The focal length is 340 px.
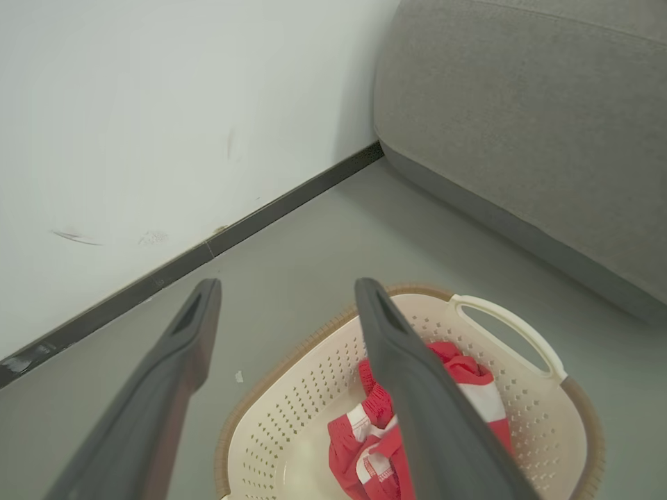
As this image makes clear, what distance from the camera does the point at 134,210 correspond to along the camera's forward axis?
44.7 centimetres

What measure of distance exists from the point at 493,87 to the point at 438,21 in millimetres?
106

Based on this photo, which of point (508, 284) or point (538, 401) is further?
point (508, 284)

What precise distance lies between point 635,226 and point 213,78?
1.614 ft

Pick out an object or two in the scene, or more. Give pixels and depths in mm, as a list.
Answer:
- grey sofa (581, 138): 347 mm

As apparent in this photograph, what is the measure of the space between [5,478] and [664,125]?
0.83 metres

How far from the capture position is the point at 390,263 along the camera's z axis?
56.0 cm

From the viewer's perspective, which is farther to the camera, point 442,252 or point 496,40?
point 442,252

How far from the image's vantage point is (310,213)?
64.5 cm

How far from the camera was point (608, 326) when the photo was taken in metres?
0.48

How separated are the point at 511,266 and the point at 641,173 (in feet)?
0.77

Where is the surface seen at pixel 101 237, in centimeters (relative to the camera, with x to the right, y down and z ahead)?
(-32.7, -1.8, 43.8)

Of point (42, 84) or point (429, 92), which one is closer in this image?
point (42, 84)

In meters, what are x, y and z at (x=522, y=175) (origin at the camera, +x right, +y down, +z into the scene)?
(0.220, -0.088, 0.417)

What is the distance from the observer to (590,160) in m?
0.35

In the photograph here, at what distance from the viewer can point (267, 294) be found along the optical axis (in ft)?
1.76

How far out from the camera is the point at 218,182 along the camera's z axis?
20.12 inches

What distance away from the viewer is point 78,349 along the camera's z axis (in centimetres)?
49.6
